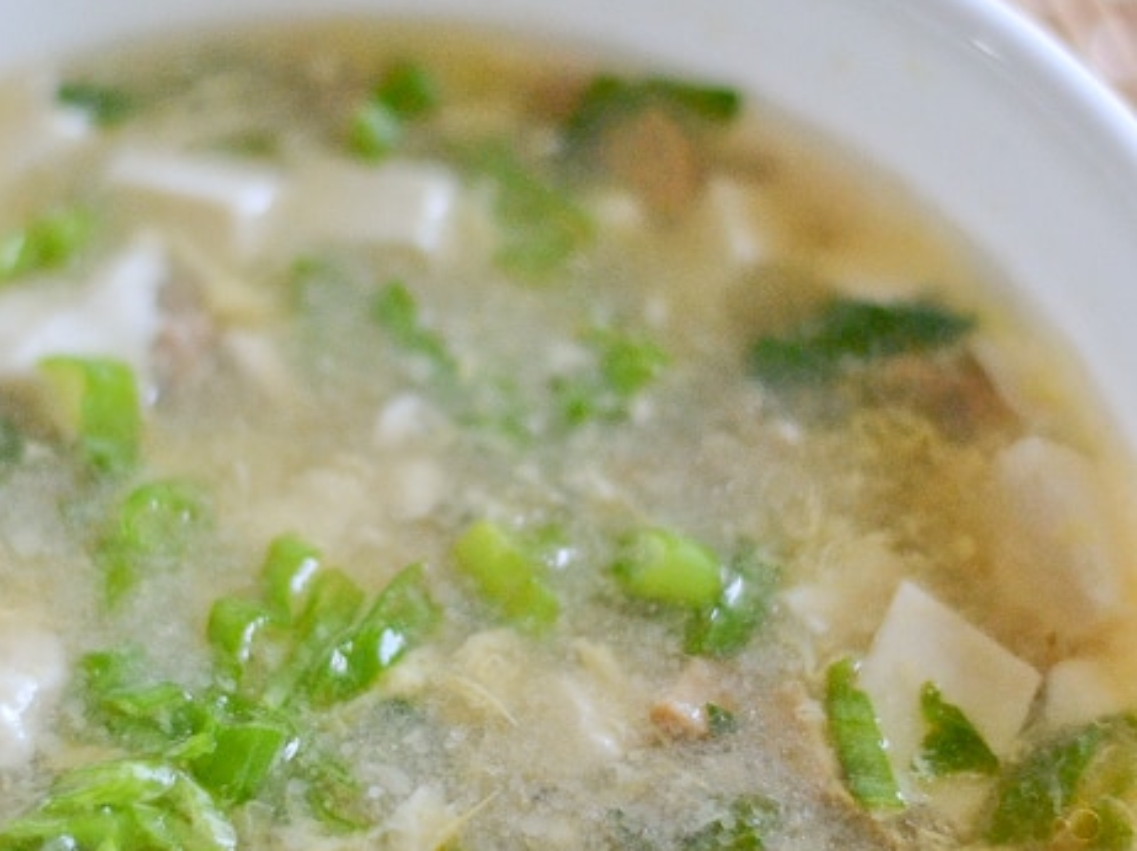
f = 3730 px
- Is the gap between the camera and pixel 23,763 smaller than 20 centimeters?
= no
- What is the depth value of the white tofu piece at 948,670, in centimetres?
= 36.1
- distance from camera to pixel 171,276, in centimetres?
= 39.8
